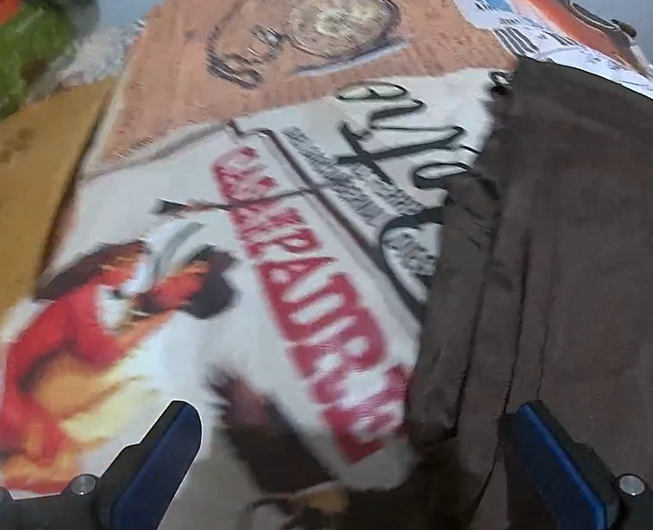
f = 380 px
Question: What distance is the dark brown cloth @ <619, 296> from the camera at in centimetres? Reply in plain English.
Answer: Judging by eye, the dark brown cloth @ <619, 296> is 13.0 centimeters from the camera.

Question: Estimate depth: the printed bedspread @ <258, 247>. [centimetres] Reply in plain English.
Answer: In this image, the depth of the printed bedspread @ <258, 247> is roughly 20.0 centimeters.

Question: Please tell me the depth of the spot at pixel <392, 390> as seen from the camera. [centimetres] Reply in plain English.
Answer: The photo places the spot at pixel <392, 390> at a depth of 14.2 centimeters.

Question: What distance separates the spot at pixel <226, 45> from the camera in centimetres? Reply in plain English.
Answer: Relative to the camera, the spot at pixel <226, 45> sits at a depth of 38.3 centimeters.

